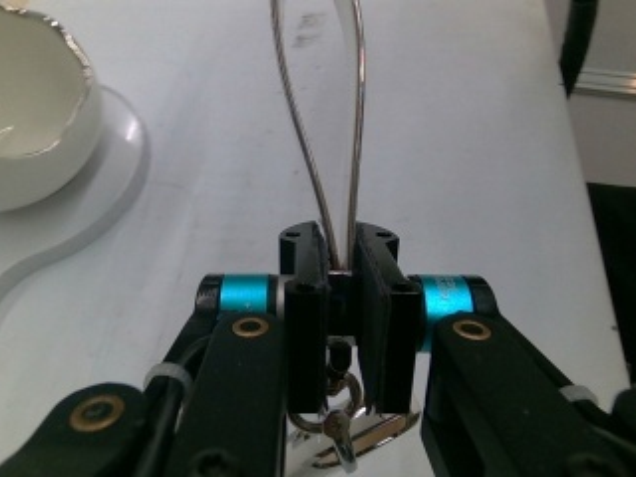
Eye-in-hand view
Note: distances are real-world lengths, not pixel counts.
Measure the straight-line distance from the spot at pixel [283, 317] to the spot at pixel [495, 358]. 3.7 centimetres
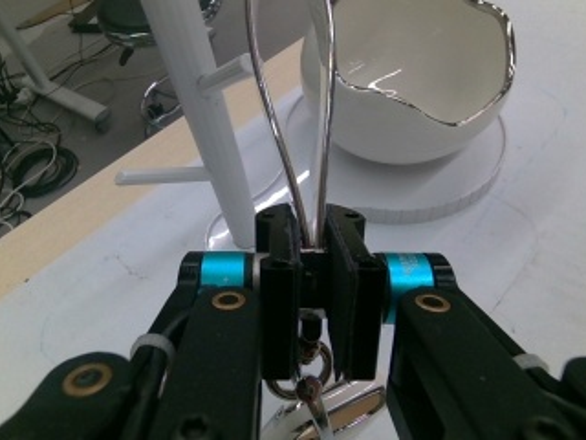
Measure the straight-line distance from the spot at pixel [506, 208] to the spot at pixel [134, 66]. 173.3 centimetres
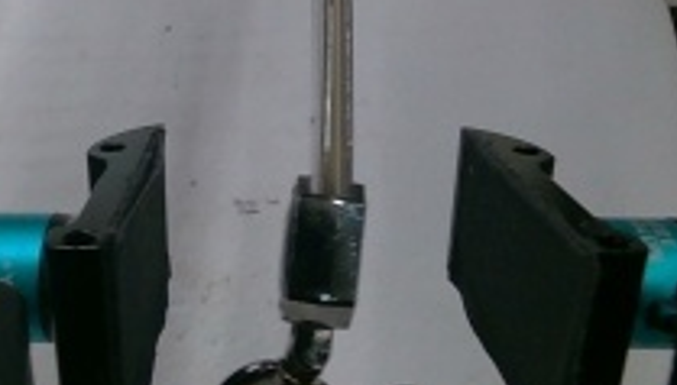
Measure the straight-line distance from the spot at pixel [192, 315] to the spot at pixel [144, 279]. 15.0 centimetres
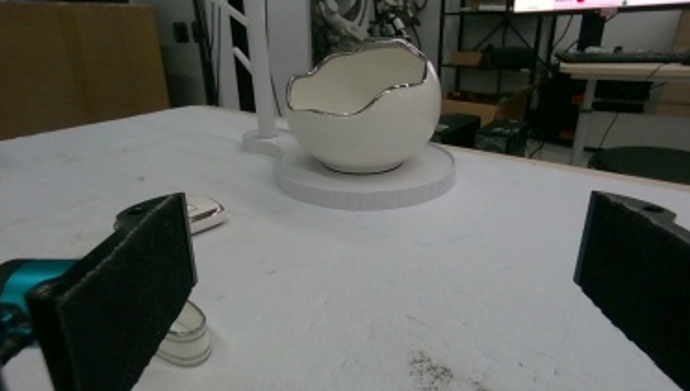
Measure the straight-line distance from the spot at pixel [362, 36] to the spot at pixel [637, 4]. 191.4 centimetres
